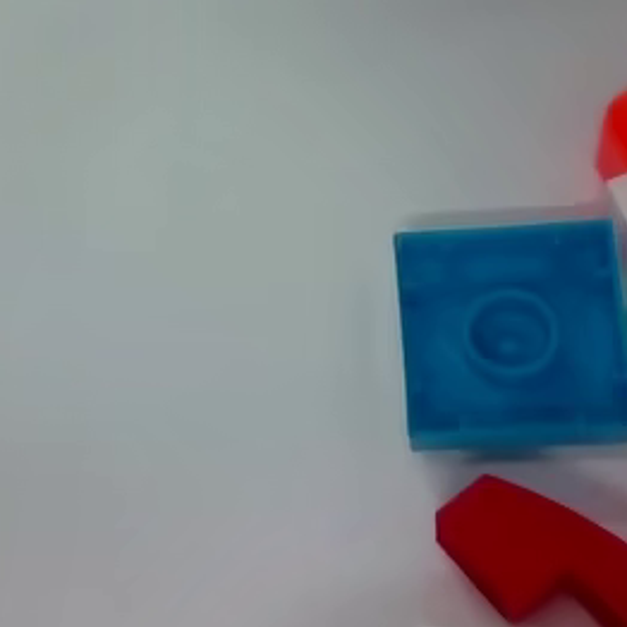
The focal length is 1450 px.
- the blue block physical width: 32mm.
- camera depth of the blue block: 212mm.
